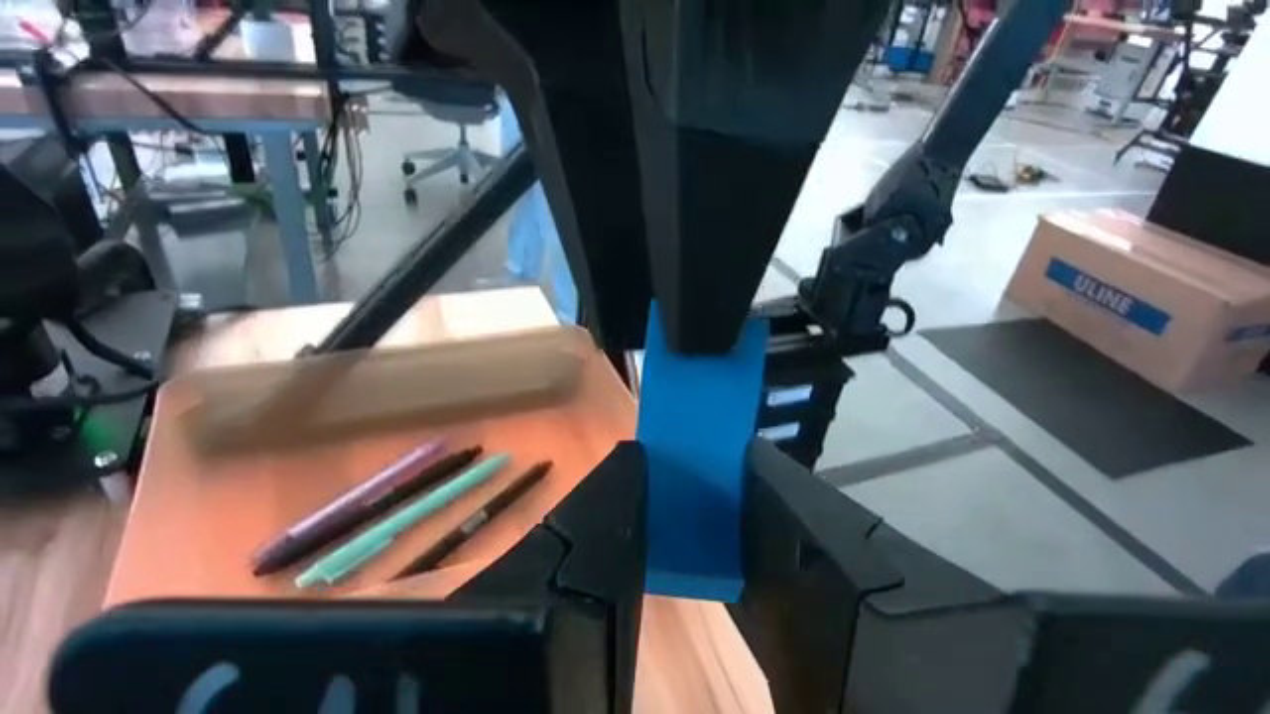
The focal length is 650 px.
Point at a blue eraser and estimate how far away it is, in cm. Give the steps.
Location: (699, 427)
Endpoints: (680, 598), (705, 357)
Size in the image = sqrt((705 - 680)**2 + (598 - 357)**2) = 242 px
Actual size ~ 3.7 cm
Distance from the camera = focal length * actual size / size in the image = 650 * 3.7 / 242 = 9.9 cm
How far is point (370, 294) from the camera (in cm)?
40.2
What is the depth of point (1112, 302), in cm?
249.2
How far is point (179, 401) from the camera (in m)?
0.362
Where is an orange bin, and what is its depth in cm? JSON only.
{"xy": [239, 496], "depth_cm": 38.0}
